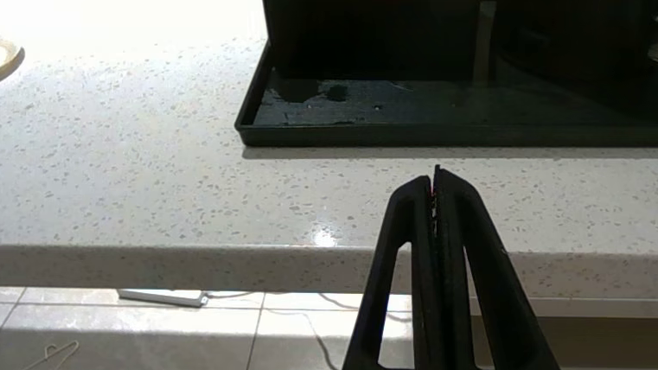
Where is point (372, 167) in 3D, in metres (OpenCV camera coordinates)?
(0.027, -0.011, 0.347)

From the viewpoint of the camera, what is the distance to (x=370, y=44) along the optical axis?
419 mm

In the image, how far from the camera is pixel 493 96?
0.398 metres

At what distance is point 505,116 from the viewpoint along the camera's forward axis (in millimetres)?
379

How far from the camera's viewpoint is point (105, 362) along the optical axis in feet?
4.048

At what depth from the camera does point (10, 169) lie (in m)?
0.383

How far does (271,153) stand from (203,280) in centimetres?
9.5

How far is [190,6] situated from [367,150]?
27.9 centimetres

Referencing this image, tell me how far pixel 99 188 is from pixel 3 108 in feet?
0.470

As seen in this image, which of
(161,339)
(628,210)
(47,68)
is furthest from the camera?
(161,339)

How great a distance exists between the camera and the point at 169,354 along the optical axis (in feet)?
4.041

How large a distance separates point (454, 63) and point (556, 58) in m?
0.075

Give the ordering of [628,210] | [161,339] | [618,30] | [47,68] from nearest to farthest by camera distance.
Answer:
[628,210]
[618,30]
[47,68]
[161,339]

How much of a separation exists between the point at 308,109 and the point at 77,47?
0.232 metres

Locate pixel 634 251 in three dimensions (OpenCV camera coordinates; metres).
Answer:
(0.161, 0.035, 0.277)

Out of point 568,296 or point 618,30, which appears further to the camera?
point 618,30

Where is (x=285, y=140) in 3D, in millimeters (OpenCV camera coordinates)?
(-27, -28, 367)

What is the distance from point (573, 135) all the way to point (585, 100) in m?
0.061

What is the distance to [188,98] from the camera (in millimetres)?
427

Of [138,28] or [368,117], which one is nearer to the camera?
[368,117]

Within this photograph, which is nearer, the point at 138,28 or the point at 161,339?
the point at 138,28

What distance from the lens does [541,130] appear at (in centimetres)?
33.9

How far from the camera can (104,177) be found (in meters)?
0.365
